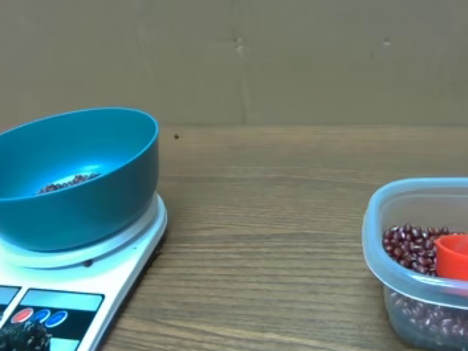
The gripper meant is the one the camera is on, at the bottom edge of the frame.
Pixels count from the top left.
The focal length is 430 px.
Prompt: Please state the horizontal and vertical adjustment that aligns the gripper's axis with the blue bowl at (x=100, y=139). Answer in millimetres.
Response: To line the gripper up with the blue bowl at (x=100, y=139) in its own frame, it should move 167 mm left and 66 mm down.

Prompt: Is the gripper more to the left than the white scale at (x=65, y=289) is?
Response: No.

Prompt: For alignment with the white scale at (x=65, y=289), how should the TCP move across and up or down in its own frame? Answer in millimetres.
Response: The gripper should go 152 mm left and 138 mm down.

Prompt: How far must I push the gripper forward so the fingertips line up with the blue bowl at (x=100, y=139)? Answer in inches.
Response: That'd be 13.8 in.

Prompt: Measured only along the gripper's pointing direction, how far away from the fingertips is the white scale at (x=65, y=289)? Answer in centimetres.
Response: Approx. 19.7 cm.

